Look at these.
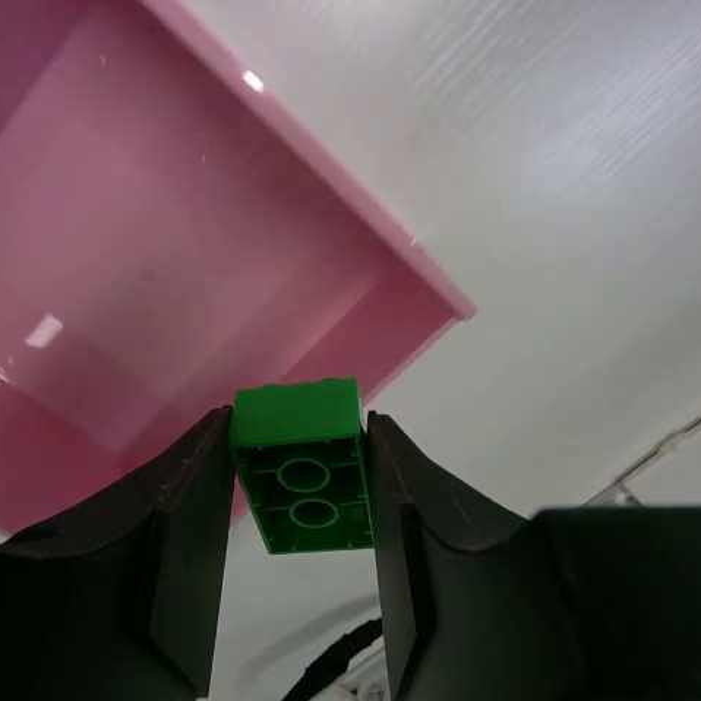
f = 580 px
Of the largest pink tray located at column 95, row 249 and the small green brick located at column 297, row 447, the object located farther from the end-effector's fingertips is the largest pink tray.
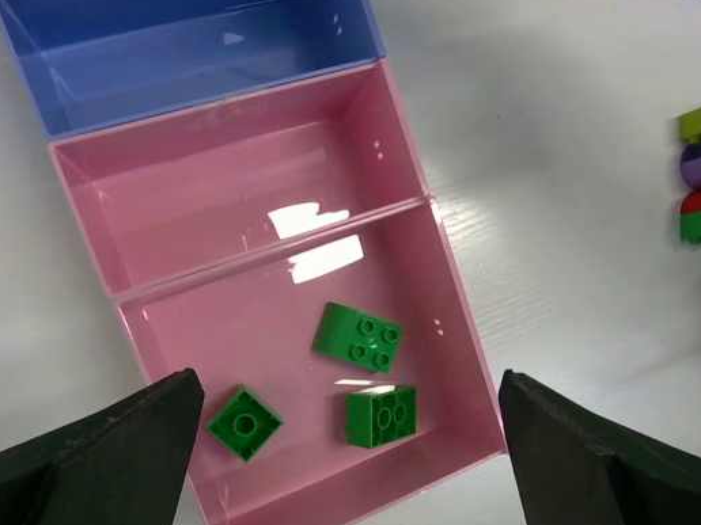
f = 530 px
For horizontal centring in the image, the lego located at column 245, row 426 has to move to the right.
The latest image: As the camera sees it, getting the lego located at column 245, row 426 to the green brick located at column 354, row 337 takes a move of 6.3 centimetres to the right, 5.2 centimetres up and 1.1 centimetres forward.
